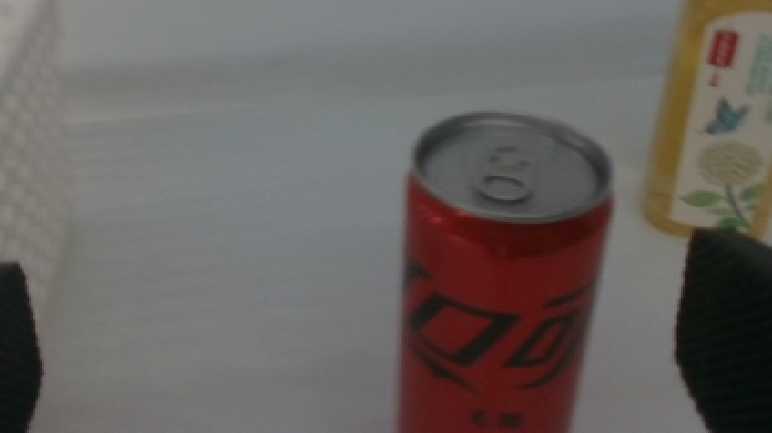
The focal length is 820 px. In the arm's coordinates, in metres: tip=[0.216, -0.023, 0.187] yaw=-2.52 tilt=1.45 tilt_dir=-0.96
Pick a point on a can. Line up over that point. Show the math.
Can: at (505, 273)
Going straight down, the gripper lands: below the picture
Offset right in the picture ~ 0.042 m
Offset up in the picture ~ 0.073 m
Picture right, in the arm's axes = (cos(yaw), sin(yaw)) = (cos(-2.52), sin(-2.52)) = (-0.813, -0.582)
Picture up, in the arm's axes = (-sin(yaw), cos(yaw)) = (0.582, -0.813)
Move = offset right * picture right + offset up * picture up = 0.042 * (-0.813, -0.582) + 0.073 * (0.582, -0.813) = (0.008, -0.084) m
New position = tip + move = (0.216, -0.023) + (0.008, -0.084) = (0.224, -0.107) m
Distance to move = sqrt(0.008**2 + (-0.084)**2) = 0.084 m
Lined up to begin with (within 0.02 m)? 0.084 >= 0.02, so no
